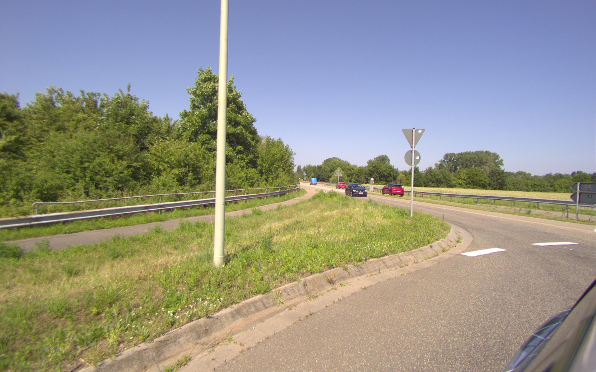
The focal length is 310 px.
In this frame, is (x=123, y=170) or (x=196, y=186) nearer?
(x=123, y=170)

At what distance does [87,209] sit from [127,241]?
4.61 m

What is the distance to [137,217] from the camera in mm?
12831

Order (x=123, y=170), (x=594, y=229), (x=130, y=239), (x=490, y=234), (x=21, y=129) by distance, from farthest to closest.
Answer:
(x=21, y=129) > (x=123, y=170) > (x=594, y=229) > (x=490, y=234) > (x=130, y=239)

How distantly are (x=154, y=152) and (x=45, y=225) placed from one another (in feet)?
28.1

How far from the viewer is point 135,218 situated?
12539mm

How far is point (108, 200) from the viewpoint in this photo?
13481 mm

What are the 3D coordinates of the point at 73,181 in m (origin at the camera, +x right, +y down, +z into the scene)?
(-9.71, -0.02, 13.59)

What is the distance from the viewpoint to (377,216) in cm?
1158

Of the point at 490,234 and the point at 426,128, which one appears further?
the point at 426,128

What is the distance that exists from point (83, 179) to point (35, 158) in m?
4.17

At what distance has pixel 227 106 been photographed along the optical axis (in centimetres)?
483

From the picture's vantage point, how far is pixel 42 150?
49.9ft

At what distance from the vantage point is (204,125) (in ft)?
94.4

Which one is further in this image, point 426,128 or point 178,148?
point 178,148

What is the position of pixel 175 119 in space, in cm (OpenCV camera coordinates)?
(-1059, -539, 2750)

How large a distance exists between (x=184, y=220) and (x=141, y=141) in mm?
8439

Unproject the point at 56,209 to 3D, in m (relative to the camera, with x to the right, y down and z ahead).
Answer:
(-8.29, 0.89, 10.75)

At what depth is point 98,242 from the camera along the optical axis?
809cm

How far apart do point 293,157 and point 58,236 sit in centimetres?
4070

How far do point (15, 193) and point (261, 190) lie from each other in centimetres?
1776

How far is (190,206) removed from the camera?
1671 centimetres

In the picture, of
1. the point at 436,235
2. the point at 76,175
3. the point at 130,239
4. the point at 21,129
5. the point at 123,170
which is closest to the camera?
the point at 436,235
